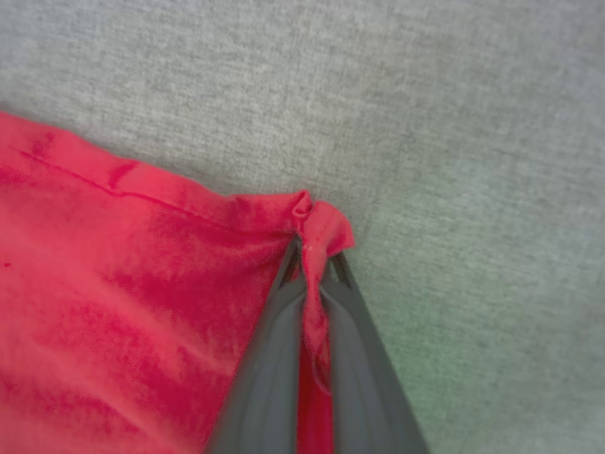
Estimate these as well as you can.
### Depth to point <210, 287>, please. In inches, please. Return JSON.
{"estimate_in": 3.7}

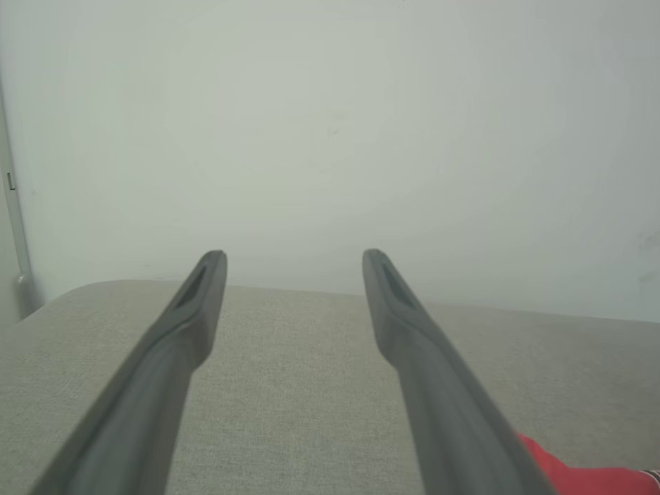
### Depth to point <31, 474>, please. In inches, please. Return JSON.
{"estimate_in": 9.2}

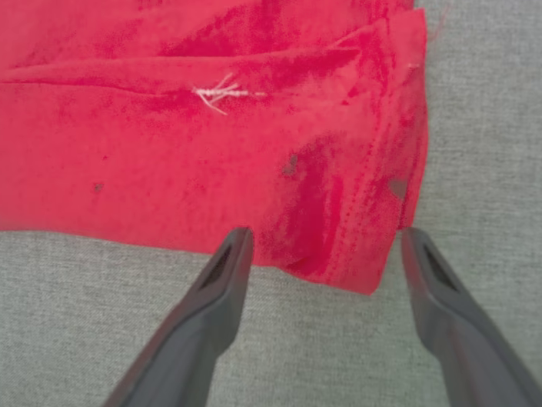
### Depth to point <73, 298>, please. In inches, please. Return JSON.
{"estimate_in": 6.7}

